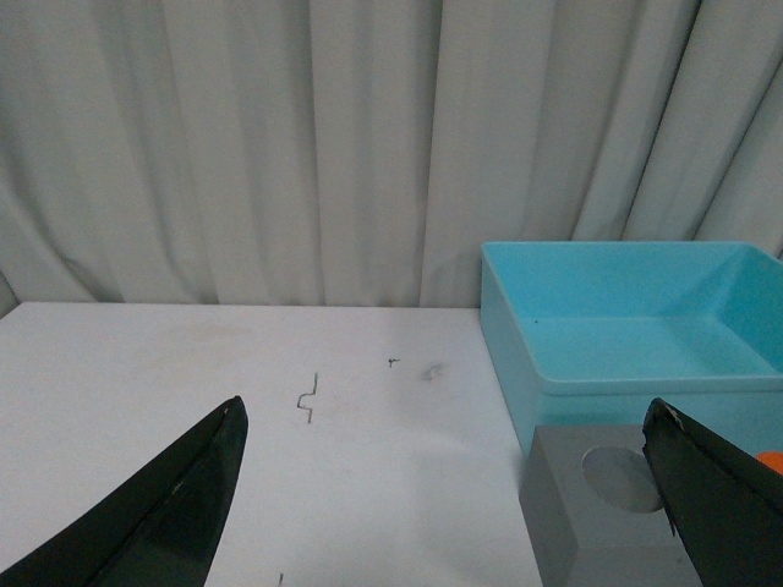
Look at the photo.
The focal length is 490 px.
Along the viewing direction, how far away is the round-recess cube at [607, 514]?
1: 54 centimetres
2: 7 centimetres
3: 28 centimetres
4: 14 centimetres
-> 3
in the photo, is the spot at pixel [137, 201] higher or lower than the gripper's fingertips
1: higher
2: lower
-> 1
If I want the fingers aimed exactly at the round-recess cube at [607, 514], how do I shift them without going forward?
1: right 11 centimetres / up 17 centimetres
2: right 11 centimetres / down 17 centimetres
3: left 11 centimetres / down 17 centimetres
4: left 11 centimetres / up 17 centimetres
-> 2
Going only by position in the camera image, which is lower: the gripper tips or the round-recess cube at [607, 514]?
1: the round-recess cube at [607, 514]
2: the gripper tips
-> 1
